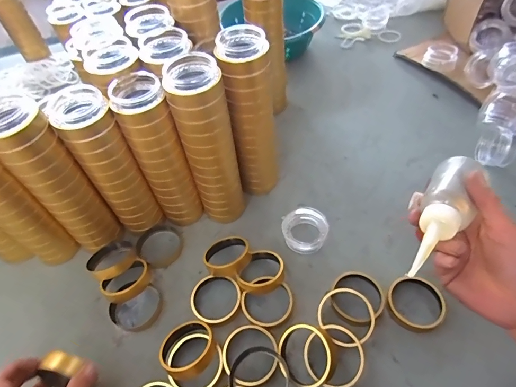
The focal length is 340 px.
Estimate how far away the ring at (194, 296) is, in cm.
47.4
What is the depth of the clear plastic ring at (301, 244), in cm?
52.9
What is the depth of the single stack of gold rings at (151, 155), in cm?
49.0
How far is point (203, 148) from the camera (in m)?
0.46
